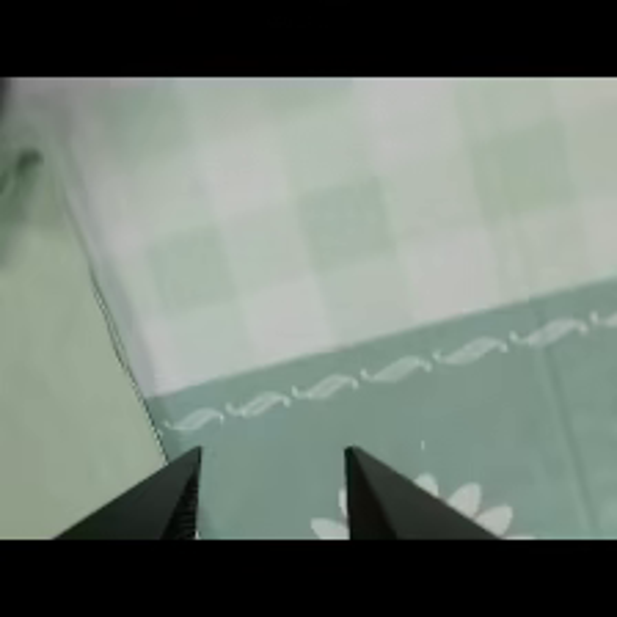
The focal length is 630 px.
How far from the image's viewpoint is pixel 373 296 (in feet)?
1.036

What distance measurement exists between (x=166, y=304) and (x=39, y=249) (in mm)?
76

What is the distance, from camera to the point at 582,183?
0.287 meters

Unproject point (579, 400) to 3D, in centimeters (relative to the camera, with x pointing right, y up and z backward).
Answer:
(15.1, -2.8, -30.7)

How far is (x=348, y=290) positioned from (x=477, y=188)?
0.252 feet

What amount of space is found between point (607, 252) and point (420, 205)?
87 millimetres

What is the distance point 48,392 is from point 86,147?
0.136m

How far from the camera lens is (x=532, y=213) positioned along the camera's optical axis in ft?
0.964

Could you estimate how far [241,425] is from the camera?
33.7cm

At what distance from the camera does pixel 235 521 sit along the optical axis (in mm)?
349

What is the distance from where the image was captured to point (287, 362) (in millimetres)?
329

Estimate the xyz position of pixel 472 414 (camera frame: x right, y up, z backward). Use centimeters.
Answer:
(10.3, -3.6, -31.8)

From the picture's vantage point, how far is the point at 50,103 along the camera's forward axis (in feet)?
1.072

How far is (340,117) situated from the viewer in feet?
0.992

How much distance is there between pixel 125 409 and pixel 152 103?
162 millimetres

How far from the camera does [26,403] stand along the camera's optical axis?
36.0 centimetres

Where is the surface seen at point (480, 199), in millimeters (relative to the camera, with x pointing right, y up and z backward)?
(100, 67, -297)

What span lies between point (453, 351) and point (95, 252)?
19.2 cm
